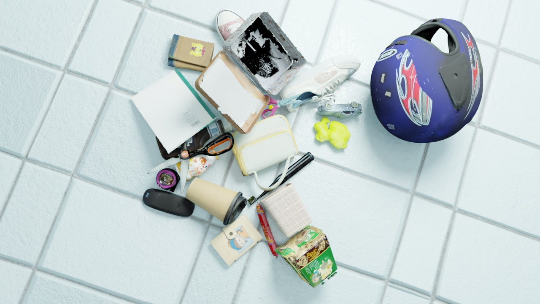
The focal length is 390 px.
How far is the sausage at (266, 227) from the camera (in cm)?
101.6
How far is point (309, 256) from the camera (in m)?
0.92
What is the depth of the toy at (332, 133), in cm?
105.7
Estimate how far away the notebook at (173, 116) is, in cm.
100.1
